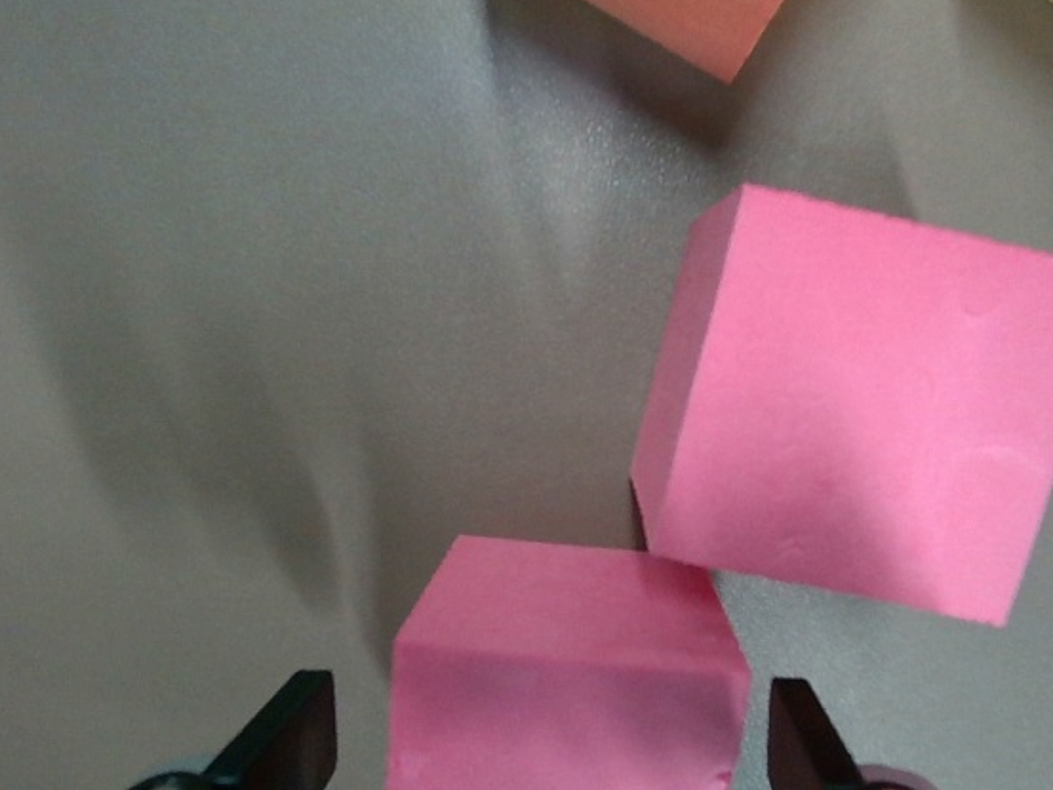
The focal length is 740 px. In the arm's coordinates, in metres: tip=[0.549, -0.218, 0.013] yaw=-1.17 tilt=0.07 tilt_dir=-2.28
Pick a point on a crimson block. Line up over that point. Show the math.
Crimson block: pixel (556, 714)
Where the gripper would land: (553, 715)
Offset right in the image ≈ 0.002 m
Offset up in the image ≈ 0.022 m
Image right, in the arm's axes = (cos(yaw), sin(yaw)) = (cos(-1.17), sin(-1.17)) = (0.390, -0.921)
Image up, in the arm's axes = (-sin(yaw), cos(yaw)) = (0.921, 0.390)
Move = offset right × image right + offset up × image up = 0.002 × (0.390, -0.921) + 0.022 × (0.921, 0.390) = (0.021, 0.007) m
Goal = tip + move = (0.549, -0.218) + (0.021, 0.007) = (0.570, -0.211) m
Length of the move = √(0.021² + 0.007²) = 0.022 m
Lined up to begin with (within 0.02 m)? 0.022 ≥ 0.02, so no
